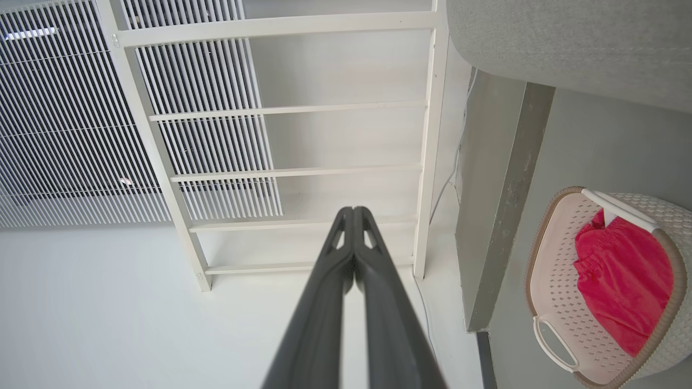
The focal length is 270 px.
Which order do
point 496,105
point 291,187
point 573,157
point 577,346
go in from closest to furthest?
point 577,346, point 573,157, point 496,105, point 291,187

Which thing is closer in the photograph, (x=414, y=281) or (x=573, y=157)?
(x=573, y=157)

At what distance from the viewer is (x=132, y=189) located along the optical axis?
3.486 ft

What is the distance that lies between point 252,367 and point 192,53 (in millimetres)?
1061

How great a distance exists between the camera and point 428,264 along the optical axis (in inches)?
41.59

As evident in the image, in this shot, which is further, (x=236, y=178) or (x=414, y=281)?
(x=414, y=281)

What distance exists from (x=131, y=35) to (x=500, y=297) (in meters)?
1.365

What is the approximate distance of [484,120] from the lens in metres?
0.815

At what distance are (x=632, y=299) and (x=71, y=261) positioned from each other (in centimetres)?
177.6

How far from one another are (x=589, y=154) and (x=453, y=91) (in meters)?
0.534

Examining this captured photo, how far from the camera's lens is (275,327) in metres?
0.996

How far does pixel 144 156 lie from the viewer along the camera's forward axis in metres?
0.993

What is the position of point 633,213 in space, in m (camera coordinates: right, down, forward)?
(0.383, 0.027, 0.338)

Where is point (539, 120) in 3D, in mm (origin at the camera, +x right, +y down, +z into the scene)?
(470, -179, 633)

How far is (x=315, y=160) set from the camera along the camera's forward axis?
3.574 feet

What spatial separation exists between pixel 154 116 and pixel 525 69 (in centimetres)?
91.8

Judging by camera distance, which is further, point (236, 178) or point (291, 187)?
point (291, 187)

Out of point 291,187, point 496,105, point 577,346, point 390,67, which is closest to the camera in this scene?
point 577,346

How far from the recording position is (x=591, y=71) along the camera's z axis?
0.197m

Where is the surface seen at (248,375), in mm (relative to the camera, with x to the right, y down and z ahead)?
(-357, 665, 942)

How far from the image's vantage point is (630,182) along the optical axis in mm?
436

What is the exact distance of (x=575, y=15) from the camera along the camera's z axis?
0.577 feet

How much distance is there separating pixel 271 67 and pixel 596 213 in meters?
0.982
